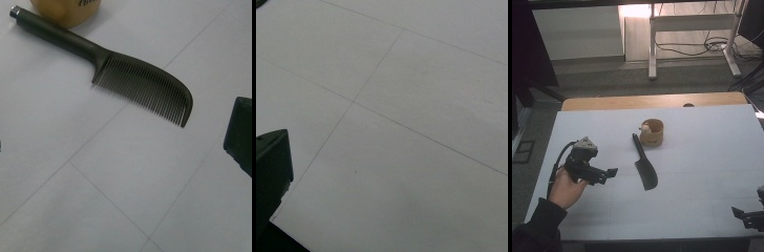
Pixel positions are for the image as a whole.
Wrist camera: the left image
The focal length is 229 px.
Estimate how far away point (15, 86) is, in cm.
22.6
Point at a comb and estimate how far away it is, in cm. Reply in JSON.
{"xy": [122, 65], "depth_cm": 24.4}
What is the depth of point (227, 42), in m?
0.29
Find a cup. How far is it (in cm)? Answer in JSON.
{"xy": [65, 10], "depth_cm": 23.7}
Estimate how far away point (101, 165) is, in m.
0.20
